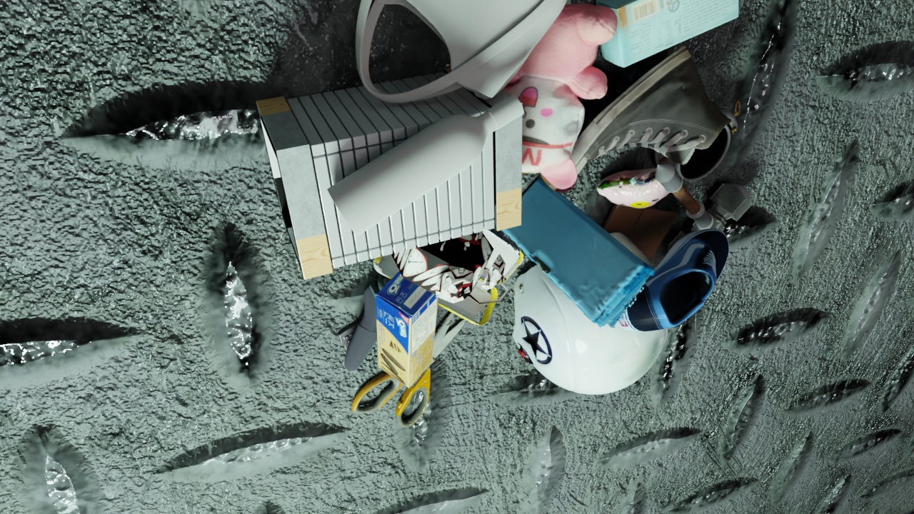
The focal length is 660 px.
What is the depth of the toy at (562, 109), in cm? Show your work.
Edge pixels: (586, 4), (527, 173)
Real size ≈ 20.7 cm
Apparent size = √((586 − 527)² + (173 − 4)²) = 179 px
Depth = focal length × real size ÷ apparent size = 660 × 20.7 ÷ 179 = 76.3 cm
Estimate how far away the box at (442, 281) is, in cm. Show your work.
Edge pixels: (375, 260), (487, 320)
Real size ≈ 17.2 cm
Apparent size = √((487 − 375)² + (320 − 260)²) = 127 px
Depth = focal length × real size ÷ apparent size = 660 × 17.2 ÷ 127 = 89.4 cm
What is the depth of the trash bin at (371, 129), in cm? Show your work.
Edge pixels: (271, 175), (521, 175)
Real size ≈ 27.3 cm
Apparent size = 521 − 271 = 250 px
Depth = focal length × real size ÷ apparent size = 660 × 27.3 ÷ 250 = 72.1 cm
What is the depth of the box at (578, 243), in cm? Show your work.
Edge pixels: (522, 195), (641, 290)
Real size ≈ 19.0 cm
Apparent size = √((641 − 522)² + (290 − 195)²) = 152 px
Depth = focal length × real size ÷ apparent size = 660 × 19.0 ÷ 152 = 82.5 cm
